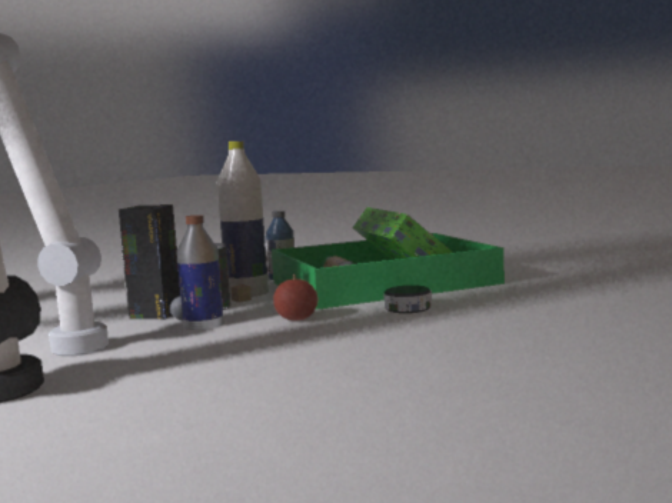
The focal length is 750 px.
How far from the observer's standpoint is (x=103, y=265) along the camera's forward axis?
203.8 cm

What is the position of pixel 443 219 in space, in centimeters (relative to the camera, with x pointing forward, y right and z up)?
(267.7, 39.0, 11.6)

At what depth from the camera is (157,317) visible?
4.455 feet

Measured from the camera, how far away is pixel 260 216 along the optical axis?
1512 millimetres

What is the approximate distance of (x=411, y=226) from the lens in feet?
4.77

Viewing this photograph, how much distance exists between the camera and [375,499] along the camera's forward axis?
0.64 metres

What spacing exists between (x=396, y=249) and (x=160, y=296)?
1.557ft

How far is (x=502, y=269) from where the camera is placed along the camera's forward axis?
58.72 inches

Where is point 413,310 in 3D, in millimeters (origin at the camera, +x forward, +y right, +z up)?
(1293, 136, -103)

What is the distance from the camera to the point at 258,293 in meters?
1.52

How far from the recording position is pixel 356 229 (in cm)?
161.2

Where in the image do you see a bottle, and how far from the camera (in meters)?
(242, 222), 1.487 meters

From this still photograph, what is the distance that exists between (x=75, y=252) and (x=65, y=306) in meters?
0.09

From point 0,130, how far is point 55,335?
1.037 ft

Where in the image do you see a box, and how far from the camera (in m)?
(398,235), 1.448 m
